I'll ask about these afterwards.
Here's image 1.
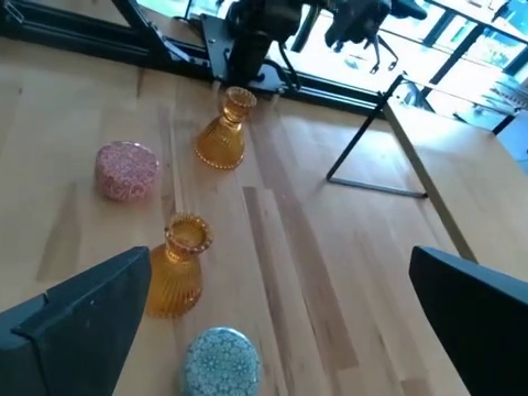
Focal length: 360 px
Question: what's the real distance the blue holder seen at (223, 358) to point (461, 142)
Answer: about 382 millimeters

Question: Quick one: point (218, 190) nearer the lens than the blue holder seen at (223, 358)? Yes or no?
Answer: no

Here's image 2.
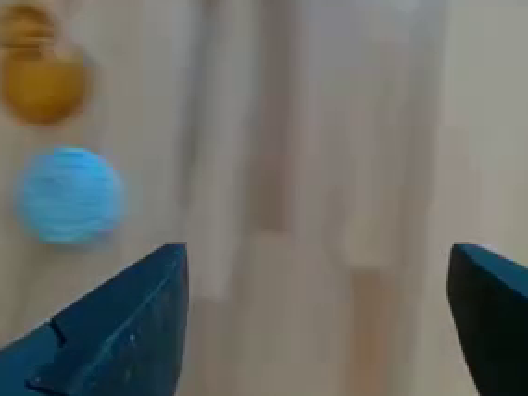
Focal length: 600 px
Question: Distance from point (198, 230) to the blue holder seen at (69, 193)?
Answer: about 96 millimeters

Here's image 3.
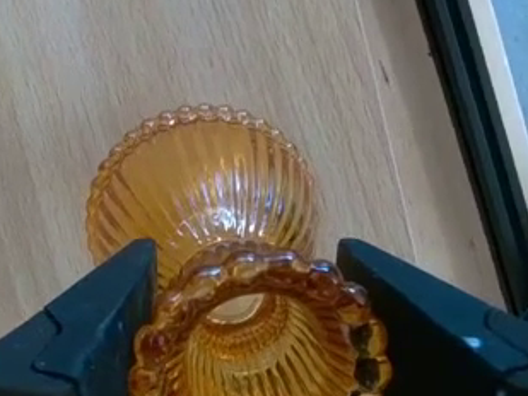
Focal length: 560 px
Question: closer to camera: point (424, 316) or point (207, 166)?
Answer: point (424, 316)

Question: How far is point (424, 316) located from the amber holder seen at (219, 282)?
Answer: about 31 millimeters

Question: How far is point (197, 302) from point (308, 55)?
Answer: about 110 millimeters

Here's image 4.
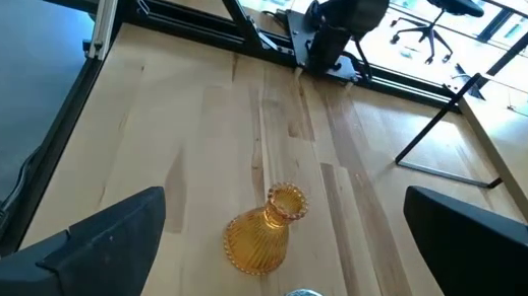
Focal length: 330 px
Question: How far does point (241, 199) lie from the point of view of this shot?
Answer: about 389 millimeters

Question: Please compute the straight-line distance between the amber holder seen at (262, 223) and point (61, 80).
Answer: about 1490 millimeters

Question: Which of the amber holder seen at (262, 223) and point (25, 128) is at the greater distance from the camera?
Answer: point (25, 128)

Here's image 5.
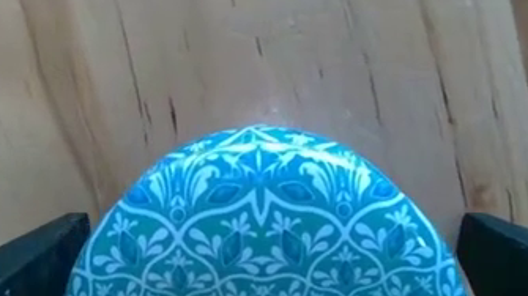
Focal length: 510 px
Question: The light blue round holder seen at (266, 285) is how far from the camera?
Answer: about 74 millimeters

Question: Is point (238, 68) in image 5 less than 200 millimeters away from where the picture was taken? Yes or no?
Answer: yes

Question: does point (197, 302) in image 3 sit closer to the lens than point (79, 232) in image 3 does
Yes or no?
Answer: yes

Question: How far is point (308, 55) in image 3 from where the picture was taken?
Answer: about 175 millimeters

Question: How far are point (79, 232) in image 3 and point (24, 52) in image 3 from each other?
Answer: about 59 millimeters

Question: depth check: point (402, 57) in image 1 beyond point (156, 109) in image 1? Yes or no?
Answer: yes

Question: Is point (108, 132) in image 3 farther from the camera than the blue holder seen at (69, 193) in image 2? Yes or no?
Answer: no

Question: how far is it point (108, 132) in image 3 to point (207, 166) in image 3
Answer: about 53 millimeters

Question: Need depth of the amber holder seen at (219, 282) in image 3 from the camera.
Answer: about 89 millimeters

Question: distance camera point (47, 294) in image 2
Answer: about 409 millimeters

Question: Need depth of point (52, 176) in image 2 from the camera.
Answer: about 386 millimeters

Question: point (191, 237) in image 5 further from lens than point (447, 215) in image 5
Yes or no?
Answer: no

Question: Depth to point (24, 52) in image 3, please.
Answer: about 159 millimeters

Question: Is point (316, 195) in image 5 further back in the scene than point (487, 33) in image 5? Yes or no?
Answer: no

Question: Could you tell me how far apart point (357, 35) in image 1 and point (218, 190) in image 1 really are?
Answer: about 240 millimeters

